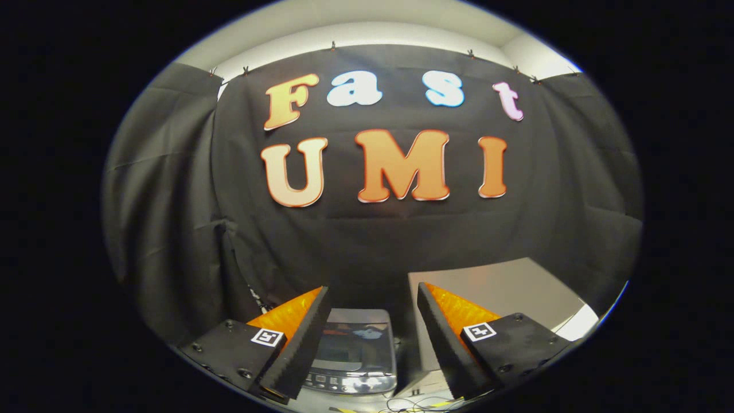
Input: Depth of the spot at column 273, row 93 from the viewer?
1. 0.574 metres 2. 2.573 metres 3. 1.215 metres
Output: 1.
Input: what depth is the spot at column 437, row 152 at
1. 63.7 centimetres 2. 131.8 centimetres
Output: 1.
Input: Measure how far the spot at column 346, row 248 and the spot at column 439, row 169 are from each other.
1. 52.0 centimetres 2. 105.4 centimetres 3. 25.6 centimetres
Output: 1.
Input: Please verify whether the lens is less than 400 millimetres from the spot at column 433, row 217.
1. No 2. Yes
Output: 1.
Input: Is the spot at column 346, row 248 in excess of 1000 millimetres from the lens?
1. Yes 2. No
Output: 2.
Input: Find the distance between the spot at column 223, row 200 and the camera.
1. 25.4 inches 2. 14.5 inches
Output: 1.
